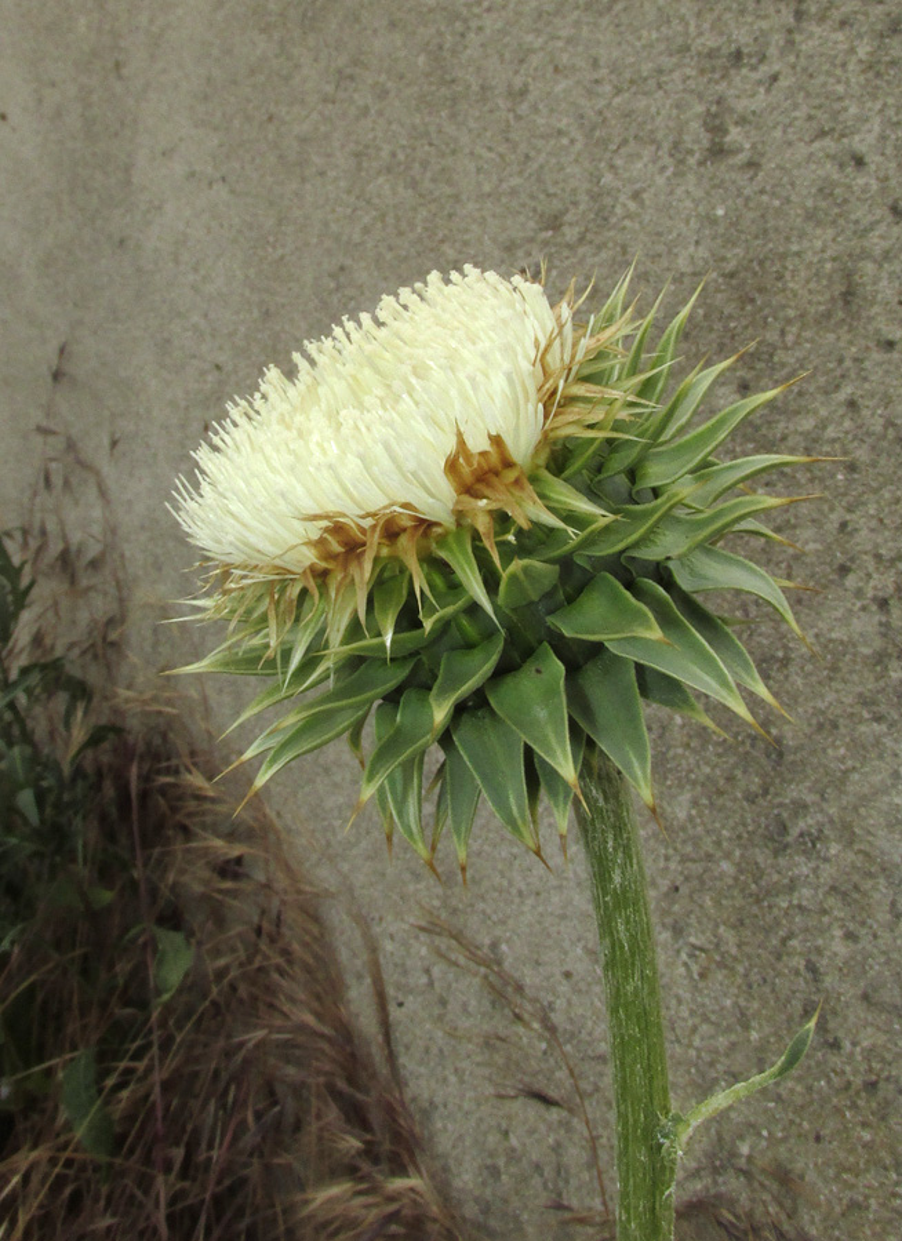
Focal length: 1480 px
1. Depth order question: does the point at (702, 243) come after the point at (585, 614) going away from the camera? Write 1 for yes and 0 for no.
1
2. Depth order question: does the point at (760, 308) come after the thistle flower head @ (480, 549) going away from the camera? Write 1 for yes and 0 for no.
1
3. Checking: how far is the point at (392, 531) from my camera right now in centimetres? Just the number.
13.4
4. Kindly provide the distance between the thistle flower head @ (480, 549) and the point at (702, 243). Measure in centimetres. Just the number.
6.7
